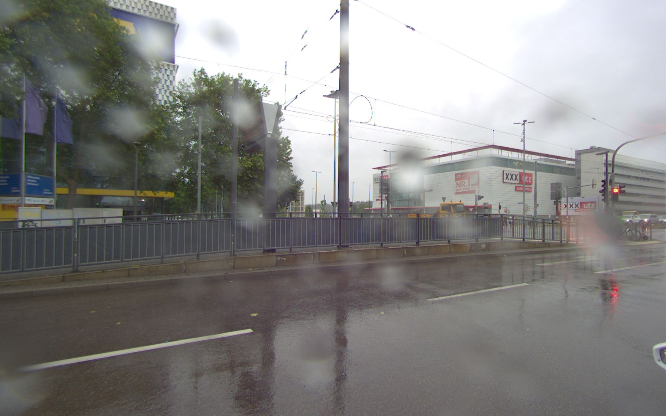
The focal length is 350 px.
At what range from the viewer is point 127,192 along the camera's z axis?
48040mm

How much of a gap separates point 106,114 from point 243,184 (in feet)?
41.8

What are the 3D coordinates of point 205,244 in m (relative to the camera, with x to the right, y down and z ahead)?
(-2.76, 0.76, 7.53)

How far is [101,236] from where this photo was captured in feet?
21.4

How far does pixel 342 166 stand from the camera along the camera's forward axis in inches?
385

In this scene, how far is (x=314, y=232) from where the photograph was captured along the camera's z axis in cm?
881

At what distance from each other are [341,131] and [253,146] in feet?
8.17

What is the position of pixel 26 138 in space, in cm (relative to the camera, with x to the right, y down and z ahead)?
(-2569, -560, 2919)

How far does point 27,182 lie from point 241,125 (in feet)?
80.3

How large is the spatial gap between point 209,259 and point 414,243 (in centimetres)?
597

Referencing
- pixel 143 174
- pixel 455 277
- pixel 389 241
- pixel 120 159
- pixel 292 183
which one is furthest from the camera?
pixel 292 183

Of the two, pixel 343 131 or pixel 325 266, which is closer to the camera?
pixel 325 266

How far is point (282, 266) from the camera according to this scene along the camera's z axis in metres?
8.10

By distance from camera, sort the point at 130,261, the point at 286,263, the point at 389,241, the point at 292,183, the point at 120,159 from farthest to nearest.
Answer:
1. the point at 292,183
2. the point at 120,159
3. the point at 389,241
4. the point at 286,263
5. the point at 130,261

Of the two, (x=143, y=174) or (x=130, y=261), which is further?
(x=143, y=174)

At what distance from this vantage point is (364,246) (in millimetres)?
9513

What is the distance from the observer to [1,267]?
19.3 ft

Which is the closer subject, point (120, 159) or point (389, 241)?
point (389, 241)

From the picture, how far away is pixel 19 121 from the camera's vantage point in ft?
93.7

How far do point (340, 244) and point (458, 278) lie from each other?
4.73m

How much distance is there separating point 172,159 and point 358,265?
34.0 meters

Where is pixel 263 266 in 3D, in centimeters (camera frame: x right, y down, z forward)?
(-158, 128, 784)

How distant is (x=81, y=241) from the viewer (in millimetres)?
6381
